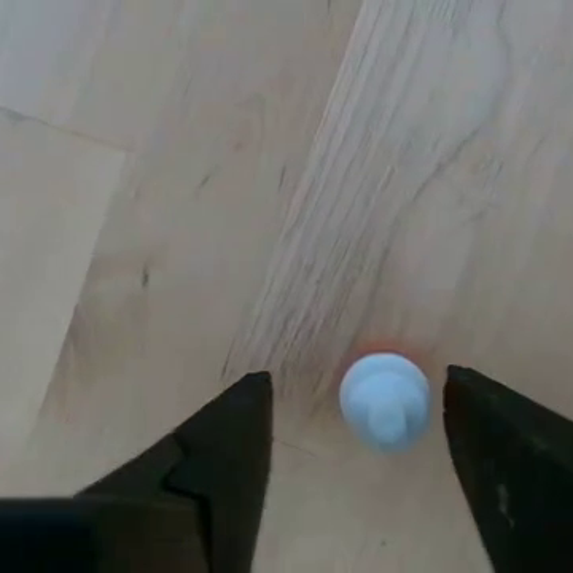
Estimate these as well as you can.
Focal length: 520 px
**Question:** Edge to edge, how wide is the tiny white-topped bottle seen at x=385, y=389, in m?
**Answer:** 0.015 metres

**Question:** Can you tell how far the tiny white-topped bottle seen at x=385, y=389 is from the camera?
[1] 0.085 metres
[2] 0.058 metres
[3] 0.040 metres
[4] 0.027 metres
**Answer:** [1] 0.085 metres

